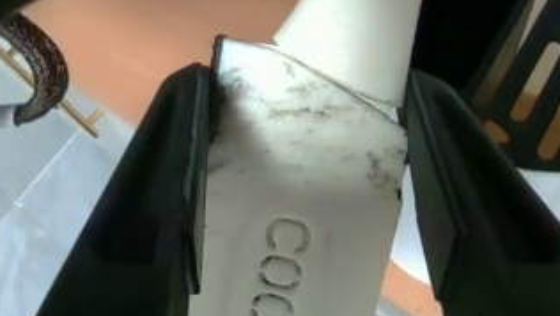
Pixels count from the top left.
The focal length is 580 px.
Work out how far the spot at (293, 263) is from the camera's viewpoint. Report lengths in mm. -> 135
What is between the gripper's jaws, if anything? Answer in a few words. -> A scuffed, flat white piece with lettering
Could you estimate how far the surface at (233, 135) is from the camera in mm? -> 125
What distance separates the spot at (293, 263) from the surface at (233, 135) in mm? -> 33
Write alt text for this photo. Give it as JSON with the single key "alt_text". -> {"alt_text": "Wrist camera view of two black gripper jaws on either side of a scuffed white object with letters on it, above an orange and pale grey background."}
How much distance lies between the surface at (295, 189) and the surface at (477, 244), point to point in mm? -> 47
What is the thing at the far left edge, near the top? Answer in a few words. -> A dark, curved, rough-looking object
